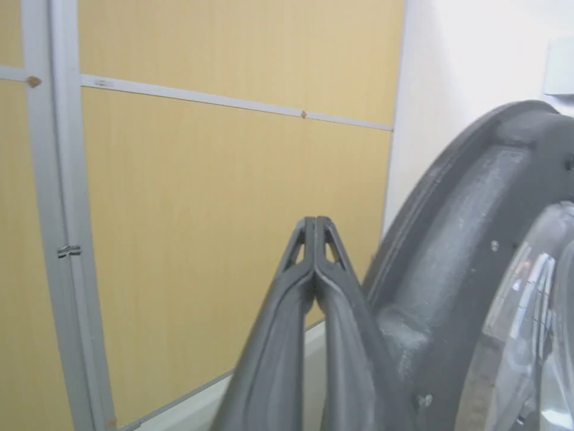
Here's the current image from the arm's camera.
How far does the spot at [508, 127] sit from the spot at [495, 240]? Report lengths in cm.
roughly 8.7 cm

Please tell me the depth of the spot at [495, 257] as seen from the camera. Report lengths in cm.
roughly 16.7 cm

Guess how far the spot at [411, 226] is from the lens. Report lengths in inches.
roughly 6.2 in

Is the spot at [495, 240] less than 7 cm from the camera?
no

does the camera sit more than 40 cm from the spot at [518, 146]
no

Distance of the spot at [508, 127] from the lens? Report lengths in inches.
roughly 7.4 in

